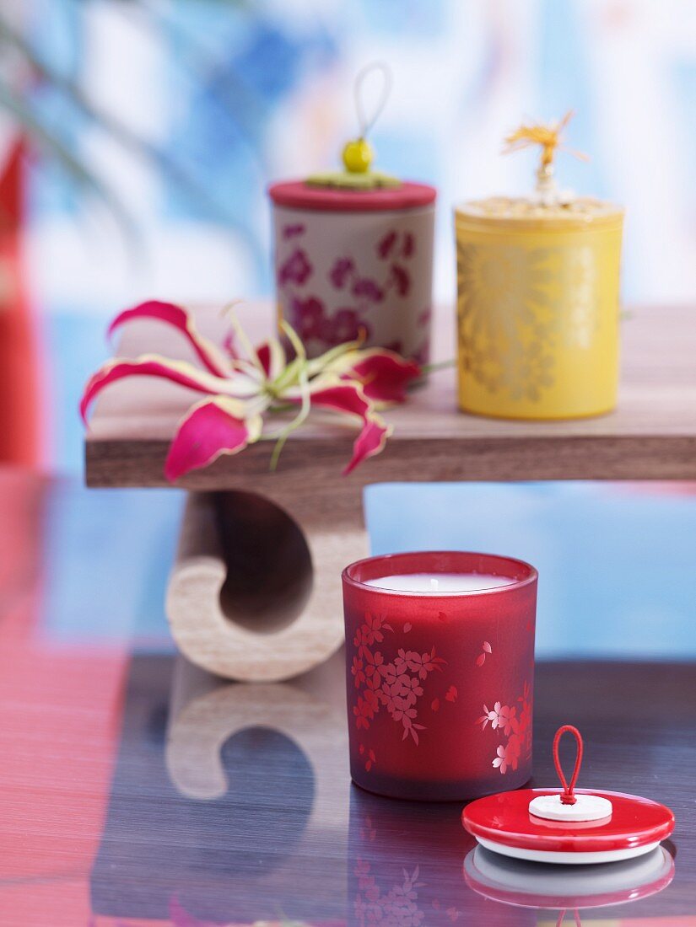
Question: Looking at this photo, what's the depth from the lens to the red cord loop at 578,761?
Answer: Approximately 77.3cm.

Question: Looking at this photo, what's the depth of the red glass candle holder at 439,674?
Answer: Approximately 79.3cm.

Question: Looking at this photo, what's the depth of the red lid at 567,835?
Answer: Approximately 73.7cm.

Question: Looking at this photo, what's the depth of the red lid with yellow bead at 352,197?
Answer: Approximately 101.7cm.

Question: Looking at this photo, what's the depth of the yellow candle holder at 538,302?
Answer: Approximately 96.6cm.

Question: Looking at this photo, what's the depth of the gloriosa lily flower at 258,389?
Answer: Approximately 100.6cm.

